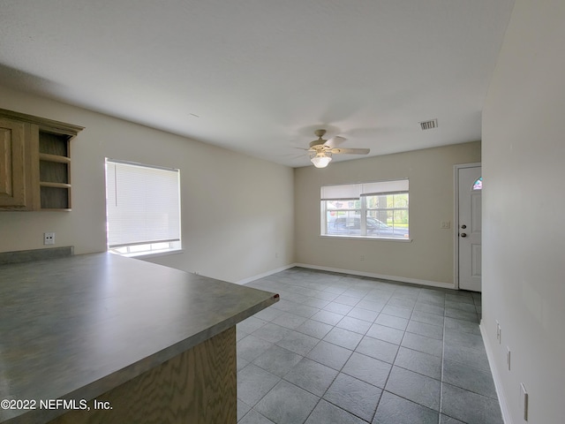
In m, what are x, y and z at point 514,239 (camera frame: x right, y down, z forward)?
(1.40, 0.17, 1.41)

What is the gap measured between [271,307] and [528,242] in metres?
2.91

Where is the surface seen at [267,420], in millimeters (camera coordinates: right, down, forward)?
(-100, 1422, 1604)

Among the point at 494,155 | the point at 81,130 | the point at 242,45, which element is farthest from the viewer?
the point at 81,130

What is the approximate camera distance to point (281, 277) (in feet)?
16.3

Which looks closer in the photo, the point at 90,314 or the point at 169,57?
the point at 90,314

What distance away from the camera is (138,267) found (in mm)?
1893

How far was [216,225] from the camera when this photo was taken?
13.3 ft

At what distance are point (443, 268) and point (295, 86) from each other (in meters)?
4.07

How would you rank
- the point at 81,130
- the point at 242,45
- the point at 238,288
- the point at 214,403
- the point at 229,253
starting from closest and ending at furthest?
1. the point at 214,403
2. the point at 238,288
3. the point at 242,45
4. the point at 81,130
5. the point at 229,253

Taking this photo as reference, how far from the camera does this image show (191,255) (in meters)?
3.64

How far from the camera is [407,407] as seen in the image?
169cm

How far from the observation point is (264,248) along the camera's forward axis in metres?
5.10

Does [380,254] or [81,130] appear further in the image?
[380,254]

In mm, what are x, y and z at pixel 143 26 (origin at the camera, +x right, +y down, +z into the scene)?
(-881, -1172, 1486)

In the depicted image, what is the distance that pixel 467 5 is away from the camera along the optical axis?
1355 millimetres

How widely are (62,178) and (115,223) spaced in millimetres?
685

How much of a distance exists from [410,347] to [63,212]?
3.86m

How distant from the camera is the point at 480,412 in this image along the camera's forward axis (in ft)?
5.35

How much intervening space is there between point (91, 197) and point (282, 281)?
337 cm

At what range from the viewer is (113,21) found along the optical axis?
4.72 ft

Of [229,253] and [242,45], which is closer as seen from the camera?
[242,45]

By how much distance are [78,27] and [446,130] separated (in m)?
4.09
